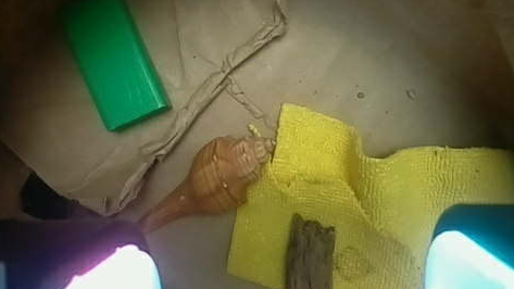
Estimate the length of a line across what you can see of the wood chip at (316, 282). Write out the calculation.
Real span ≈ 2.2 cm
Endpoints: (286, 281), (333, 284)
Span in the image = √((333 − 286)² + (284 − 281)²) = 47 px
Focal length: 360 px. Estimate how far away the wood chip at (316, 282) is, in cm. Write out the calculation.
Depth = focal length × real span ÷ span in the image = 360 × 2.2 ÷ 47 = 16.9 cm
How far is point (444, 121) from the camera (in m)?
0.190
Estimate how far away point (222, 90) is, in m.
0.180
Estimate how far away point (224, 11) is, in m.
0.176
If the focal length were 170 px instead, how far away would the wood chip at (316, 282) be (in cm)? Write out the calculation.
Depth = focal length × real span ÷ span in the image = 170 × 2.2 ÷ 47 = 8.0 cm
